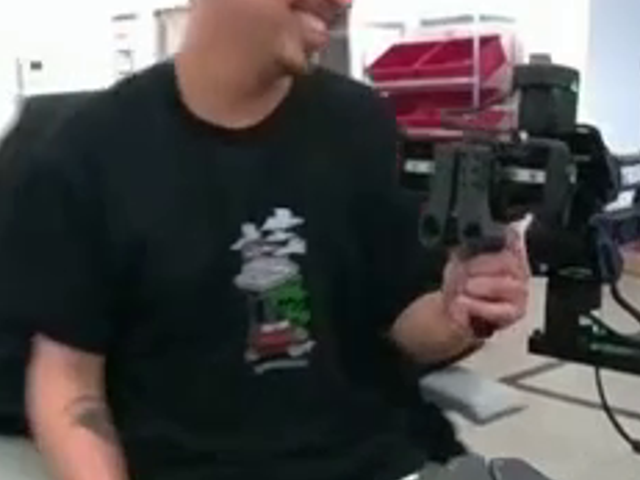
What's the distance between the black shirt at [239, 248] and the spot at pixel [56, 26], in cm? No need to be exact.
216 centimetres
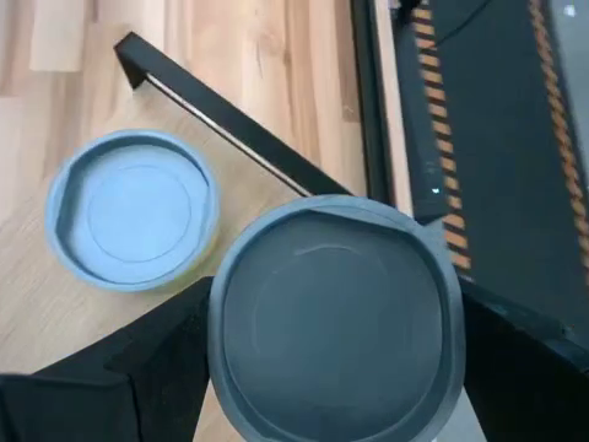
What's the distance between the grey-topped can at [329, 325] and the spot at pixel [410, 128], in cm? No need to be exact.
32 centimetres
